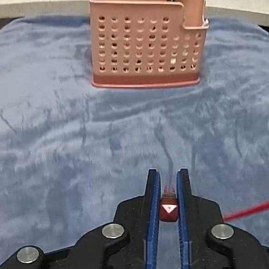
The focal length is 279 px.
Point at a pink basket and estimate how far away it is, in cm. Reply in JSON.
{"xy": [146, 41], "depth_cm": 41.0}
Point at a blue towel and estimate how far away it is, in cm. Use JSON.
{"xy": [77, 127], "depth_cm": 36.6}
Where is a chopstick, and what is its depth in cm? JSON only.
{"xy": [168, 211], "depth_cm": 11.0}
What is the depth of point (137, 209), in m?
0.096
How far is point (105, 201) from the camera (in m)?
0.289
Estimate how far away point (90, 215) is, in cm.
27.3
